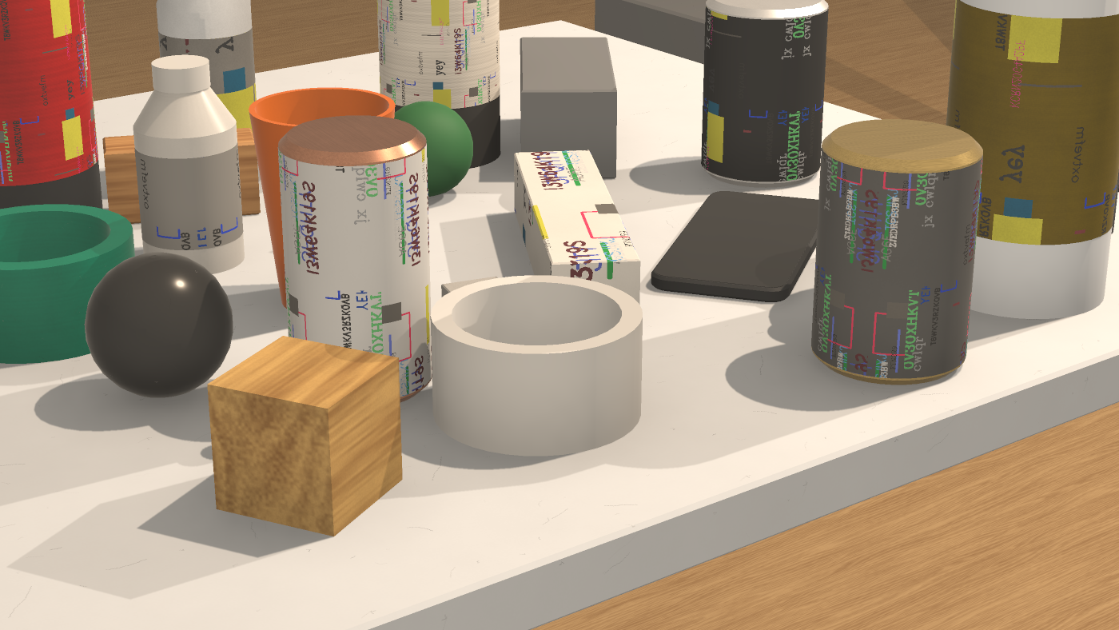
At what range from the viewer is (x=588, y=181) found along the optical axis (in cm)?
108.2

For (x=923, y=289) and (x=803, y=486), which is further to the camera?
(x=923, y=289)

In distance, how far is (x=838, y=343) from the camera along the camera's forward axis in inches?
36.09

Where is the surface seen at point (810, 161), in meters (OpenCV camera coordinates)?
(0.153, -0.094, 1.193)

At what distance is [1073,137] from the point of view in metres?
0.96

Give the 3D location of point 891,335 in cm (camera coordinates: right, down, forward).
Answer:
(15.3, 0.9, 90.1)

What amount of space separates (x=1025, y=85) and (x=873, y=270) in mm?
136

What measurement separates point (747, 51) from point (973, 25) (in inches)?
8.62

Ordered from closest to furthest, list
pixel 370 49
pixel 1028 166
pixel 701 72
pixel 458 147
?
pixel 1028 166
pixel 458 147
pixel 701 72
pixel 370 49

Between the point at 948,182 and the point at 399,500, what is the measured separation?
0.29 m

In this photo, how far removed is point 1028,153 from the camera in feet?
3.15

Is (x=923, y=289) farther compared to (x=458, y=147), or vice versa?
(x=458, y=147)

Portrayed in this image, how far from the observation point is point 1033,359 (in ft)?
3.10

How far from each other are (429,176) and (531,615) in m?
0.44

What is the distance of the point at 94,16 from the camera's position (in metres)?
4.55

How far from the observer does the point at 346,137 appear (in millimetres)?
865

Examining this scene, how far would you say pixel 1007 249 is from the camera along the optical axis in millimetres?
981

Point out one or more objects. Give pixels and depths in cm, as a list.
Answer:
- ball (158, 324): 86.2 cm
- bottle (189, 167): 102.5 cm
